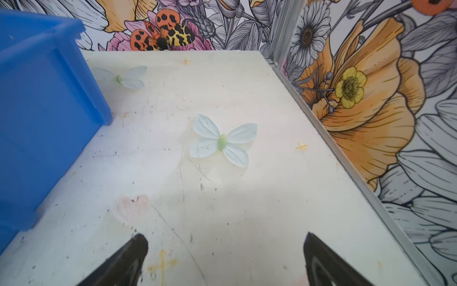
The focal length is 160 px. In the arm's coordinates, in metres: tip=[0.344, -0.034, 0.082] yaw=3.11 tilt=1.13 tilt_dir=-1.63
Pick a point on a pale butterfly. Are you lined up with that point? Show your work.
Pale butterfly: pixel (222, 142)
Spot straight below the gripper: (217, 256)
Offset right in the image ≈ 0.004 m
Offset up in the image ≈ 0.133 m
Image right, in the arm's axes = (cos(yaw), sin(yaw)) = (cos(3.11), sin(3.11)) = (-1.000, 0.032)
Image up, in the arm's axes = (-sin(yaw), cos(yaw)) = (-0.032, -1.000)
Move = offset right * image right + offset up * image up = 0.004 * (-1.000, 0.032) + 0.133 * (-0.032, -1.000) = (-0.008, -0.133) m
Target = tip + move = (0.344, -0.034) + (-0.008, -0.133) = (0.336, -0.167) m
Distance to move = sqrt((-0.008)^2 + (-0.133)^2) = 0.133 m
Lined up (within 0.02 m)? 0.133 >= 0.02, so no
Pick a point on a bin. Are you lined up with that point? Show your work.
Bin: pixel (47, 118)
Spot straight below the gripper: (217, 256)
Offset right in the image ≈ -0.174 m
Offset up in the image ≈ 0.103 m
Image right, in the arm's axes = (cos(yaw), sin(yaw)) = (cos(3.11), sin(3.11)) = (-1.000, 0.032)
Image up, in the arm's axes = (-sin(yaw), cos(yaw)) = (-0.032, -1.000)
Move = offset right * image right + offset up * image up = -0.174 * (-1.000, 0.032) + 0.103 * (-0.032, -1.000) = (0.171, -0.109) m
Target = tip + move = (0.344, -0.034) + (0.171, -0.109) = (0.515, -0.143) m
Distance to move = sqrt(0.171^2 + (-0.109)^2) = 0.203 m
Lined up (within 0.02 m)? 0.203 >= 0.02, so no
